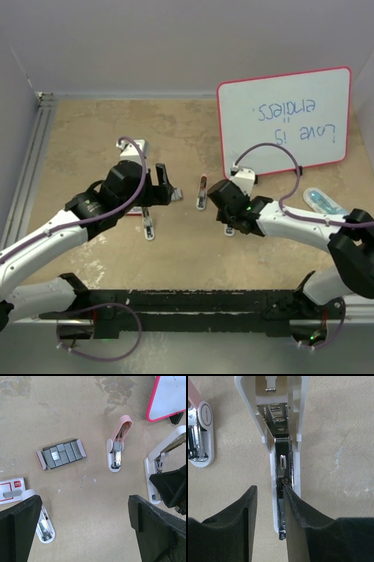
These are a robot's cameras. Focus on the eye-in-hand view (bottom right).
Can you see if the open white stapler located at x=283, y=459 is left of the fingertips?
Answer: no
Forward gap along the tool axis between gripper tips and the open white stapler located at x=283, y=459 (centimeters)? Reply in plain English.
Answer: The remaining forward travel before the fingers are even with the open white stapler located at x=283, y=459 is 1.2 centimeters.
